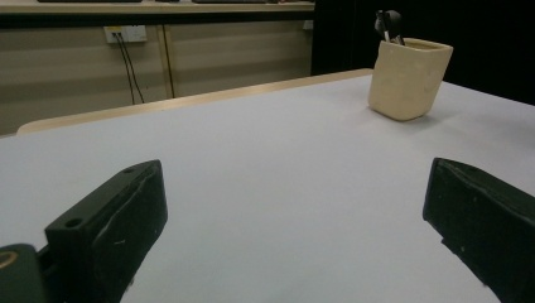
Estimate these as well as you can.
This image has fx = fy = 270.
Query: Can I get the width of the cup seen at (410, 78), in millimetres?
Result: About 95 millimetres.
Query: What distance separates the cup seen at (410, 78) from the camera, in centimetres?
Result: About 38.6 centimetres.
